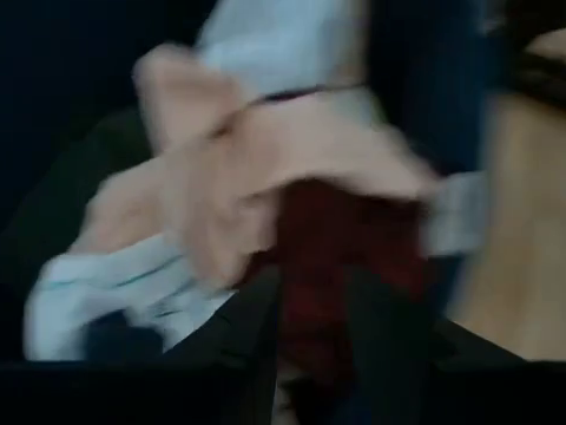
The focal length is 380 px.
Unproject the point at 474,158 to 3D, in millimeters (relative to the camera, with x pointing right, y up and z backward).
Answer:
(118, 33, -236)

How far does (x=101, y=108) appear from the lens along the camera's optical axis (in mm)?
311

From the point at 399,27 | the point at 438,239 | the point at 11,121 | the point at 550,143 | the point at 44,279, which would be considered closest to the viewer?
the point at 44,279

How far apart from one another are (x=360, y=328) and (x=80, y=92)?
298 mm

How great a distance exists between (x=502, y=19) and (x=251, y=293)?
0.563 metres

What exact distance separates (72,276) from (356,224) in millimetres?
139

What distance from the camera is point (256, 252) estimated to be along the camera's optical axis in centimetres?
19.3

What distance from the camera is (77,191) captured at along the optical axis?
10.47 inches

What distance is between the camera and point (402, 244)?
7.94 inches

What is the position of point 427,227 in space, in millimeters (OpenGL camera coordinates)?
(79, -8, -209)

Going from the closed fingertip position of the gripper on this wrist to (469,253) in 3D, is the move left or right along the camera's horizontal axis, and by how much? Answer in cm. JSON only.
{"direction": "right", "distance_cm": 9.2}

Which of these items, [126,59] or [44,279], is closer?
[44,279]

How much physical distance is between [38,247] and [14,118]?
9.0cm

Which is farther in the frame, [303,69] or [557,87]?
[557,87]

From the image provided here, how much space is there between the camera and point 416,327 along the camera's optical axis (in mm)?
69

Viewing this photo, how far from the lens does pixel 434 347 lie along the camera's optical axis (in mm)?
62

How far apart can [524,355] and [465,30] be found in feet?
1.113

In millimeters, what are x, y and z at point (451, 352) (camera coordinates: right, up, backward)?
(27, -22, -60)

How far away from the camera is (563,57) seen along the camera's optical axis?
510 mm

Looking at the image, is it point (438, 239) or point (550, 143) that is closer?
point (438, 239)

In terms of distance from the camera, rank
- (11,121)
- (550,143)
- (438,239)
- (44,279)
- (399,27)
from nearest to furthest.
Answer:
(44,279)
(438,239)
(11,121)
(399,27)
(550,143)

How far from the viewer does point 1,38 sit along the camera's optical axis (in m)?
0.236

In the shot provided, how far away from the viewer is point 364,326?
8.8 cm

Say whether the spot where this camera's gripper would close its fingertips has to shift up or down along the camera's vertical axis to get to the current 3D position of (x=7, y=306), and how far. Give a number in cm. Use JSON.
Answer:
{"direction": "down", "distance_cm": 4.6}

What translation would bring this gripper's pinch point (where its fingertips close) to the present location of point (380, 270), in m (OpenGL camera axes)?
(0.041, -0.010, -0.086)

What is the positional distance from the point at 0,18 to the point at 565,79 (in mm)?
611

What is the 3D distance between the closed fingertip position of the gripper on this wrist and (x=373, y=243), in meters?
0.098
